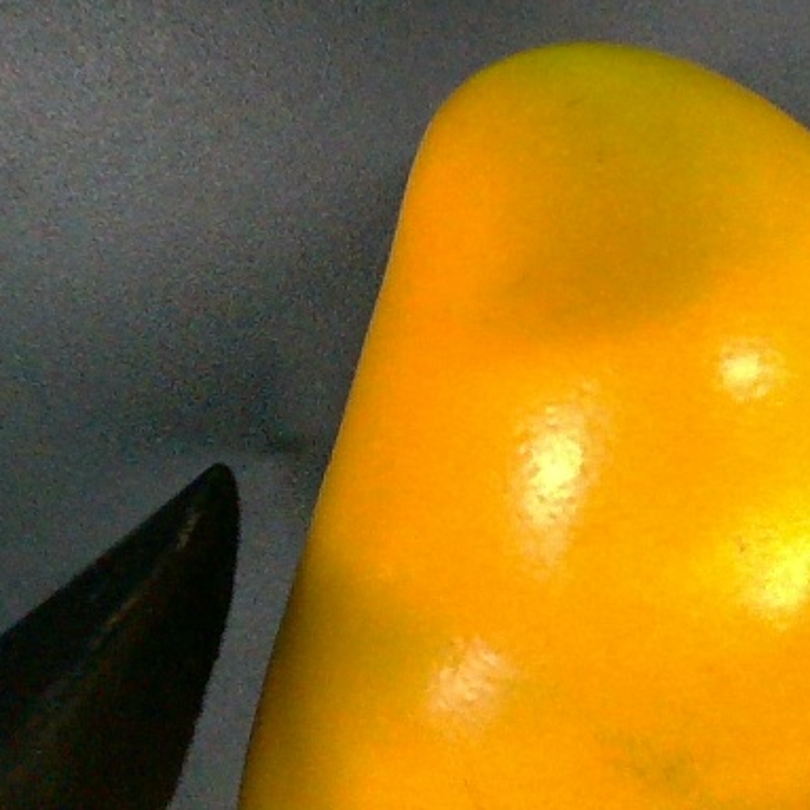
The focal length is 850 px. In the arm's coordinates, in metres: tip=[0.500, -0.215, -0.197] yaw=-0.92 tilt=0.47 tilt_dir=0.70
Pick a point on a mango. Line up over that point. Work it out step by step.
Mango: at (652, 472)
Spot straight below the gripper: (548, 501)
Gap right in the image ≈ 0.005 m
Gap up in the image ≈ 0.013 m
Image right, in the arm's axes = (cos(yaw), sin(yaw)) = (cos(-0.92), sin(-0.92)) = (0.606, -0.796)
Image up, in the arm's axes = (-sin(yaw), cos(yaw)) = (0.796, 0.606)
Move = gap right × image right + gap up × image up = 0.005 × (0.606, -0.796) + 0.013 × (0.796, 0.606) = (0.013, 0.004) m
New position = tip + move = (0.500, -0.215) + (0.013, 0.004) = (0.513, -0.211) m
Length of the move = √(0.013² + 0.004²) = 0.014 m
Lined up before the move (within 0.02 m)? 0.014 < 0.02, so yes
